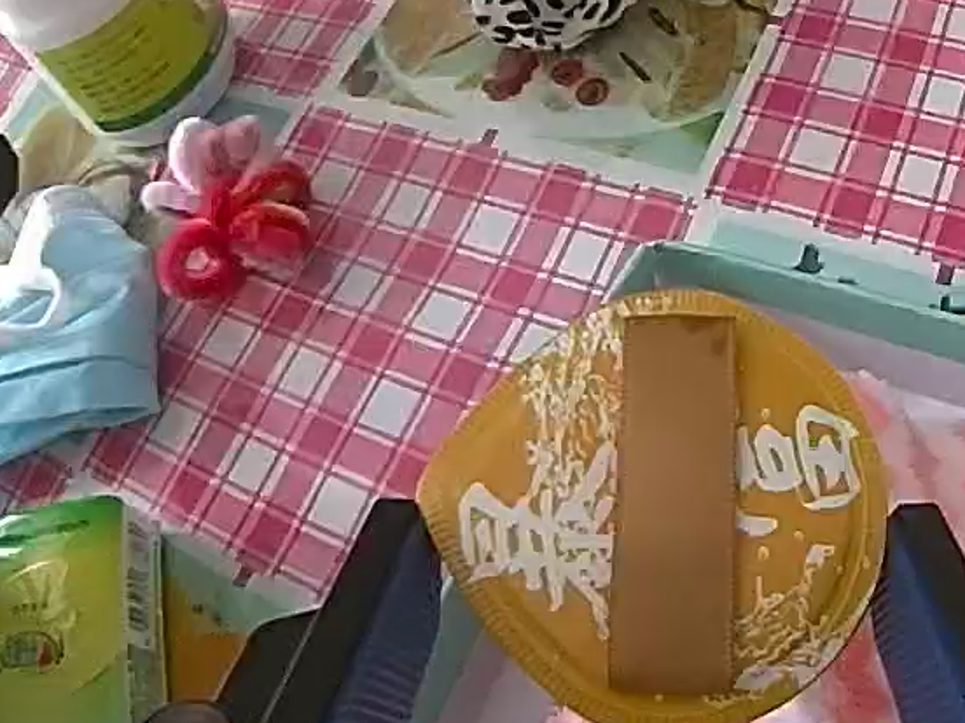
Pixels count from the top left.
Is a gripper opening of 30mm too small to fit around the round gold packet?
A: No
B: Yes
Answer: B
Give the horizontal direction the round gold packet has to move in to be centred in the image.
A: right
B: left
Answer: B
